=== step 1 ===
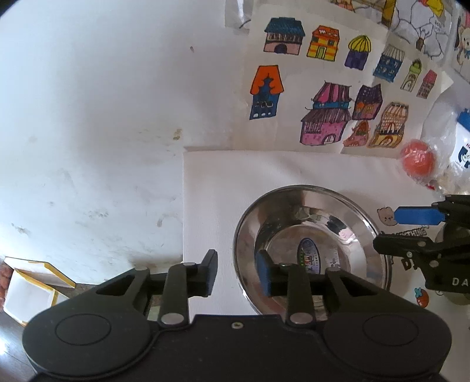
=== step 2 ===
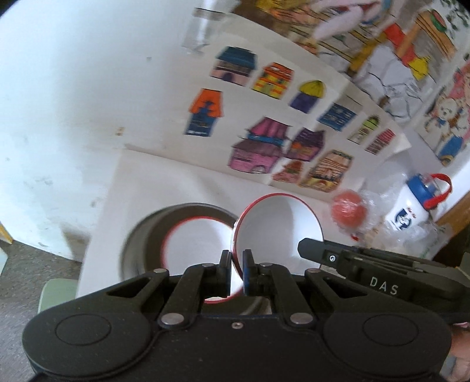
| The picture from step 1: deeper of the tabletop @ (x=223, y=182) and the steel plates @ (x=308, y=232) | the tabletop |
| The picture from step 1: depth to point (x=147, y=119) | 26.0 centimeters |
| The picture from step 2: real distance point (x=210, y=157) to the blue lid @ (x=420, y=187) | 43.0 centimeters |
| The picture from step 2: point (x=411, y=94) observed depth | 24.0 centimeters |
